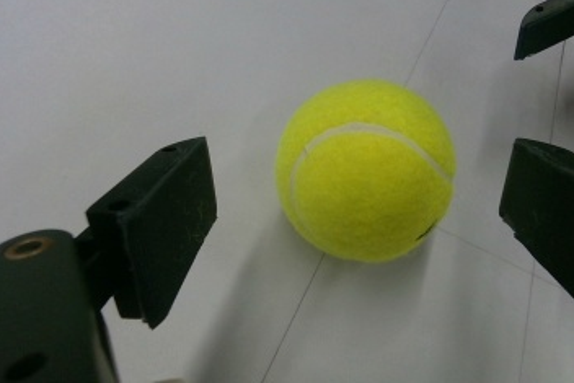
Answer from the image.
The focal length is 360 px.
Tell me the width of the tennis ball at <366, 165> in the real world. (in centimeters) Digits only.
5.8
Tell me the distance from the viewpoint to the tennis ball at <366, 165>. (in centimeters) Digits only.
10.3
